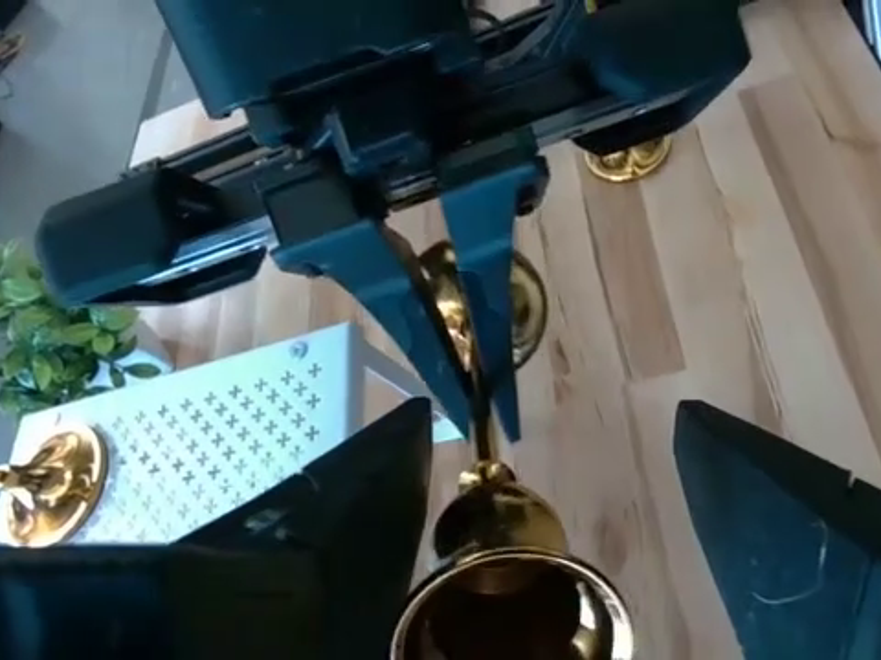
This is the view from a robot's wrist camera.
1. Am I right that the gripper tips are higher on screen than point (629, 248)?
no
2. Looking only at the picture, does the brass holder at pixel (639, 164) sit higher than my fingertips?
yes
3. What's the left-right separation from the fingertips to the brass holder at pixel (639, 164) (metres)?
0.09 metres right
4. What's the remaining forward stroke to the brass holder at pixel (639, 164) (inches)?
15 inches
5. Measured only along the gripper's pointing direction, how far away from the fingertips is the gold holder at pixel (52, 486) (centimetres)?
16 centimetres
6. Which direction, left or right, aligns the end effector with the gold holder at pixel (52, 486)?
left
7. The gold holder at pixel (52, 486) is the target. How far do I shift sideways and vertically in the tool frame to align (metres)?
0.25 metres left; 0.12 metres down
